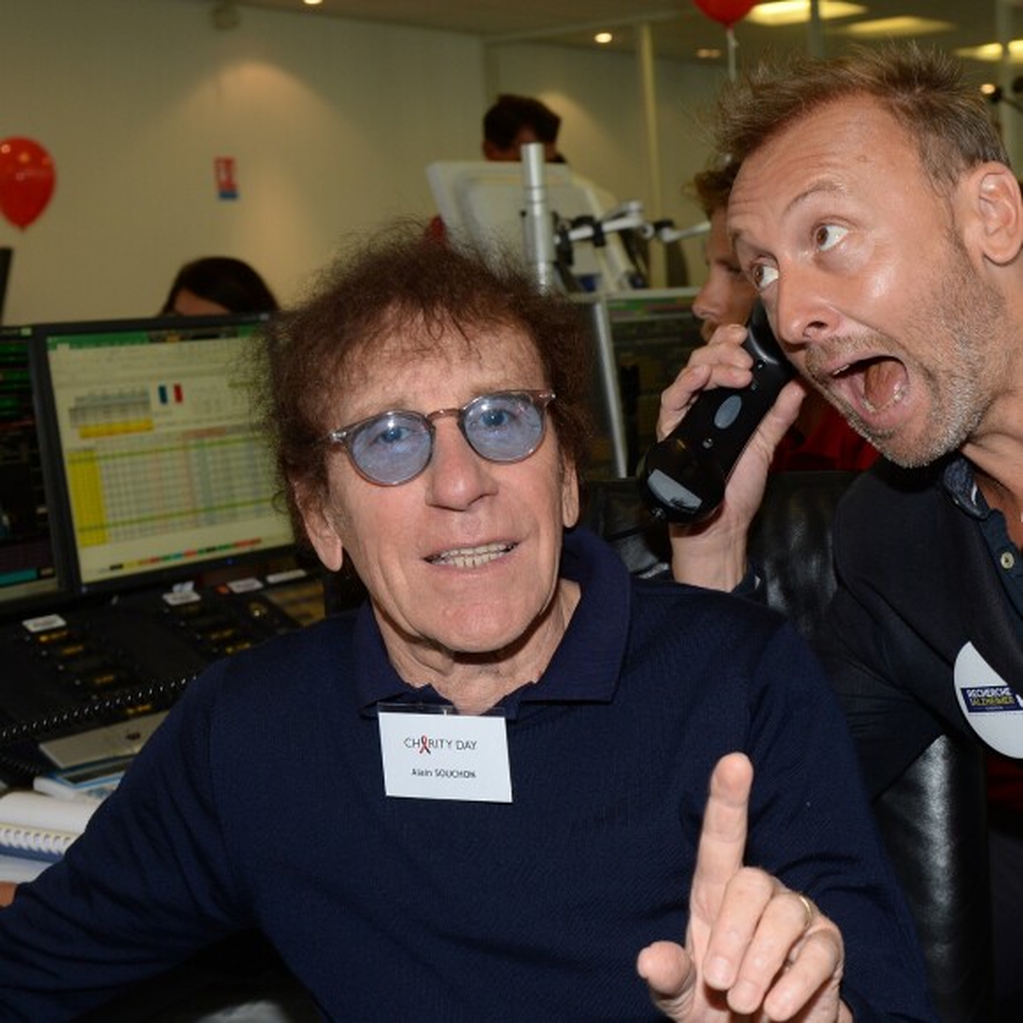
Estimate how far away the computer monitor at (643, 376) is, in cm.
311.1
